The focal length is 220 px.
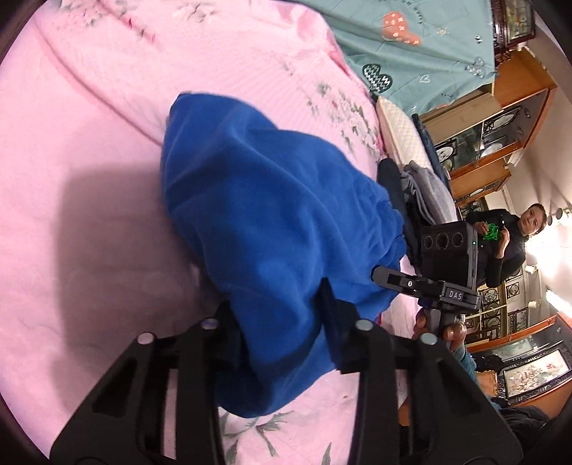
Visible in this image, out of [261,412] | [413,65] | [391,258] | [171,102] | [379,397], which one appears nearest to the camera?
[379,397]

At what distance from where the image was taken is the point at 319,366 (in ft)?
0.309

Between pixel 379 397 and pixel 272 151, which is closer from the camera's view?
pixel 379 397

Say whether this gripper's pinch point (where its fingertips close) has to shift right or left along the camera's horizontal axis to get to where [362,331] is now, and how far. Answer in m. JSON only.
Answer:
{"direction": "right", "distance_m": 0.029}

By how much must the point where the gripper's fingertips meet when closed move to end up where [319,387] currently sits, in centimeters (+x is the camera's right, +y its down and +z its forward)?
(2.8, 9.6, 1.4)

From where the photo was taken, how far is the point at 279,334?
82 millimetres

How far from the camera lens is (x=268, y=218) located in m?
0.093

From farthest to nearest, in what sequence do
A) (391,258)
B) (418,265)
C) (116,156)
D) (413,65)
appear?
(413,65) → (418,265) → (391,258) → (116,156)

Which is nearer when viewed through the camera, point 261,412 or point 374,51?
point 261,412

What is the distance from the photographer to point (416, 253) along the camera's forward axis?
1.448 feet

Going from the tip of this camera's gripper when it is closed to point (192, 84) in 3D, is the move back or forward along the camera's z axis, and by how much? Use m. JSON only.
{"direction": "forward", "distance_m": 0.028}

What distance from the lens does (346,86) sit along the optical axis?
0.479 m

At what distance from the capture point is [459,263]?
19.8 cm

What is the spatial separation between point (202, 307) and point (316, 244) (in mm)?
78

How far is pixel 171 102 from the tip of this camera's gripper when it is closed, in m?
0.165

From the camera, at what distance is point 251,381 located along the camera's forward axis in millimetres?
78

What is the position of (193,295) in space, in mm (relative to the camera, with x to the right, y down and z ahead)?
(-55, 40, 119)

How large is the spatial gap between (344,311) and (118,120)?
181mm

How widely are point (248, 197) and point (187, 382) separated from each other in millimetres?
73

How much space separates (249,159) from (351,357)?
0.286 ft

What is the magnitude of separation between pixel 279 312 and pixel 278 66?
33.9cm

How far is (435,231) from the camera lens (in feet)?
0.800

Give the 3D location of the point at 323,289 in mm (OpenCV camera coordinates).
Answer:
(18, 30, 103)

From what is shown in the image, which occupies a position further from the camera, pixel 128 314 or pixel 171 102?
pixel 171 102

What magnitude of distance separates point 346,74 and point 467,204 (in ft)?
13.208

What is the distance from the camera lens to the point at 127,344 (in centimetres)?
8.1

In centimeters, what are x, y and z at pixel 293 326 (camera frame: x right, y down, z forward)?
(0.3, 4.0, 8.4)
